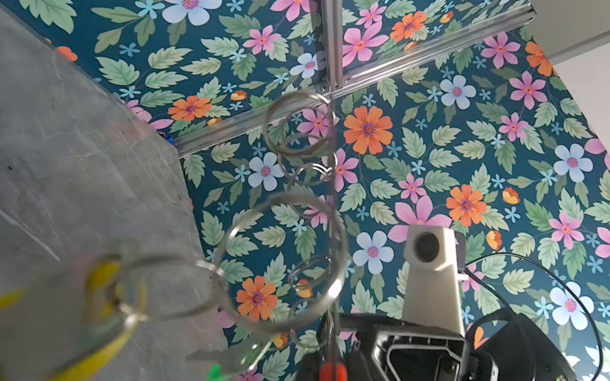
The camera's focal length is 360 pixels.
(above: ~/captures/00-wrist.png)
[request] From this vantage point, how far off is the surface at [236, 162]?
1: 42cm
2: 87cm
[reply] 2: 87cm
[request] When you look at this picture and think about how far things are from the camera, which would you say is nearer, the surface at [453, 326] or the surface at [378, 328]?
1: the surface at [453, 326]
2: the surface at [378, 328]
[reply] 2: the surface at [378, 328]
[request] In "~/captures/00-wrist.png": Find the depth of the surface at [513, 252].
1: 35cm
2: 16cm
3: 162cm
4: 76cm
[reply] 4: 76cm
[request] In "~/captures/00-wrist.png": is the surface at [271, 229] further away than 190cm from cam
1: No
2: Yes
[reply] 1: No
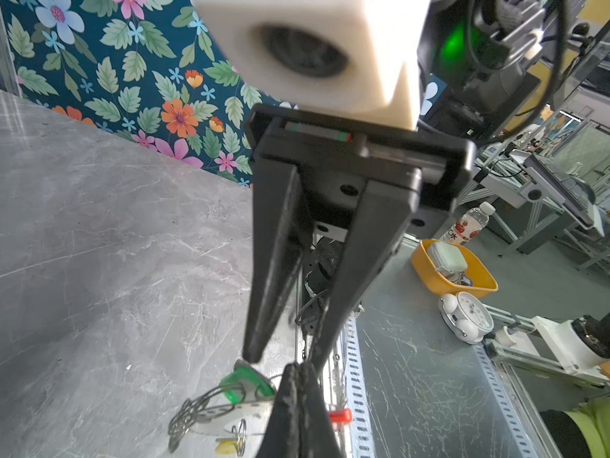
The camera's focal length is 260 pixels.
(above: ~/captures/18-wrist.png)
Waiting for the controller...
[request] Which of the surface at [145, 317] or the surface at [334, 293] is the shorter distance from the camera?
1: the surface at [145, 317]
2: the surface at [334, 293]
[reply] 2: the surface at [334, 293]
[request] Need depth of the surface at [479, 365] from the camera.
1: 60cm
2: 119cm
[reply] 1: 60cm
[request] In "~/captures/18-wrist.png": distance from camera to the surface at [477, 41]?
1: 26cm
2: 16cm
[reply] 2: 16cm
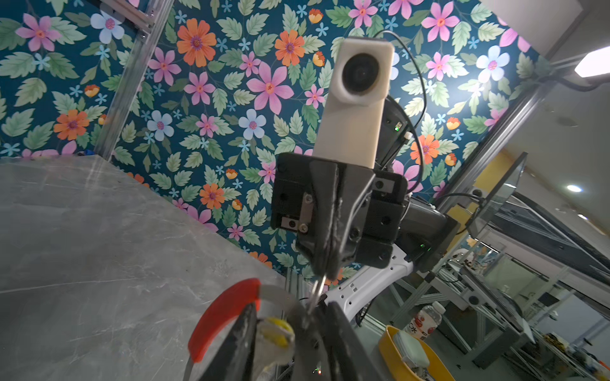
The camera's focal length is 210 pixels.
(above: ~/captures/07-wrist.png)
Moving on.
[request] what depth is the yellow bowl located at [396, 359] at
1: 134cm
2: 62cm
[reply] 2: 62cm
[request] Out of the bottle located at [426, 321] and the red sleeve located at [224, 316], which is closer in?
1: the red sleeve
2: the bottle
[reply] 1: the red sleeve
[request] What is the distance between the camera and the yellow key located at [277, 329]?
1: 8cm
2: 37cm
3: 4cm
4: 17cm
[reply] 1: 8cm
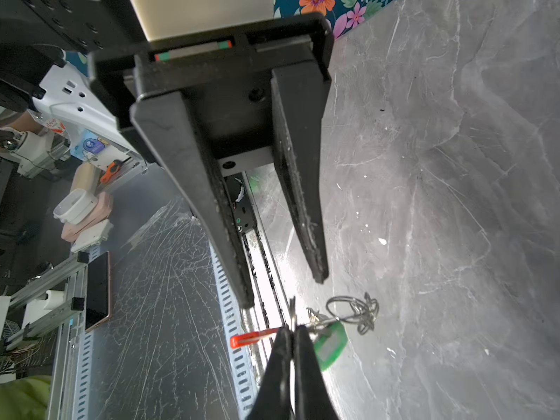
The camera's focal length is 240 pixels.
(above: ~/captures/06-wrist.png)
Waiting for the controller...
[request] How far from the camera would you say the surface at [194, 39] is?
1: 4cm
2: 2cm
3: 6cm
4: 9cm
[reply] 4: 9cm
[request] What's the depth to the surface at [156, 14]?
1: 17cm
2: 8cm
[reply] 2: 8cm
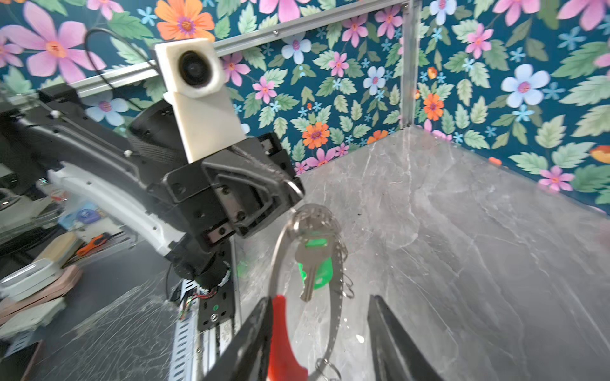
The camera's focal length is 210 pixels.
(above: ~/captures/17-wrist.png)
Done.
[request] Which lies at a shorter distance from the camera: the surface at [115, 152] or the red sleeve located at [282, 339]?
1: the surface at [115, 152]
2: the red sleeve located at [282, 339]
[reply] 2: the red sleeve located at [282, 339]
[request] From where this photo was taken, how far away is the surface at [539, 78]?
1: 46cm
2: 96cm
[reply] 1: 46cm
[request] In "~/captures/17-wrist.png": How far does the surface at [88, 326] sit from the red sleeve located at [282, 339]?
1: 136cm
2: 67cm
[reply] 2: 67cm
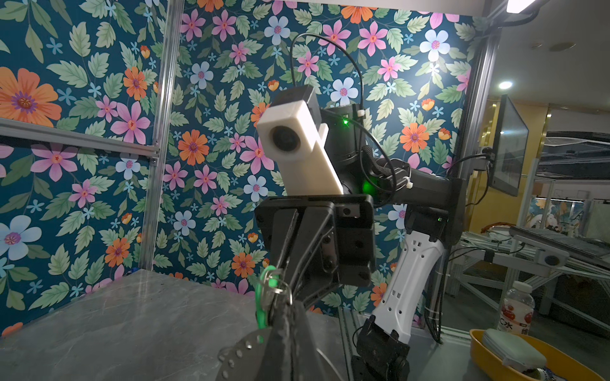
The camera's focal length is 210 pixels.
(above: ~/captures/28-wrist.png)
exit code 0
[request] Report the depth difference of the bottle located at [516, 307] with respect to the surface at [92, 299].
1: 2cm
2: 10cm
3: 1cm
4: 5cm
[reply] 2: 10cm
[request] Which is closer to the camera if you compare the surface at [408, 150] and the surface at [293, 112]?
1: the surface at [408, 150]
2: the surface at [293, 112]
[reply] 2: the surface at [293, 112]
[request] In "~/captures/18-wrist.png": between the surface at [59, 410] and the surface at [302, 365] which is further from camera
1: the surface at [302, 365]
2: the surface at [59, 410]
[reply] 2: the surface at [59, 410]
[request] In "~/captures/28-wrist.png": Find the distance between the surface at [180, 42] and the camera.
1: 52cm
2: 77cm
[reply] 2: 77cm
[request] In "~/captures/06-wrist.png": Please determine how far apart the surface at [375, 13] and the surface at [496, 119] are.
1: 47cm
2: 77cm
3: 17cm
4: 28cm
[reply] 1: 47cm
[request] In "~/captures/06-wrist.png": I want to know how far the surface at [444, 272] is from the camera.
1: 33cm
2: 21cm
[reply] 1: 33cm
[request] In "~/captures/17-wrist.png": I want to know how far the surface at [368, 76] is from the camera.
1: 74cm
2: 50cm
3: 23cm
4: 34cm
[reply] 1: 74cm
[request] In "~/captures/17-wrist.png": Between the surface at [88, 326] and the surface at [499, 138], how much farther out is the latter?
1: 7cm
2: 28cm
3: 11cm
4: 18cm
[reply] 3: 11cm
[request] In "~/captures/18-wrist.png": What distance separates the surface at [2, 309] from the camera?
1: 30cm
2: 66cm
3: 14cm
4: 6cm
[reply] 1: 30cm
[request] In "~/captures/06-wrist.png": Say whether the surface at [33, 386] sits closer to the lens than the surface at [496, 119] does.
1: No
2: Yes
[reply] 1: No
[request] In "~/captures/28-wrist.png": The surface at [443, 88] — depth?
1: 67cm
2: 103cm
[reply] 1: 67cm
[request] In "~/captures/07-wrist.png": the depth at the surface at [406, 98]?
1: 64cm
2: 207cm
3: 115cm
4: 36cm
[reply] 1: 64cm
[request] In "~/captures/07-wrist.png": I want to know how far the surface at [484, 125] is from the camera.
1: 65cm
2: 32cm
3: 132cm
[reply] 1: 65cm
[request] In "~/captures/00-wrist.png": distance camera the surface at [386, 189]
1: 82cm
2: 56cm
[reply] 1: 82cm
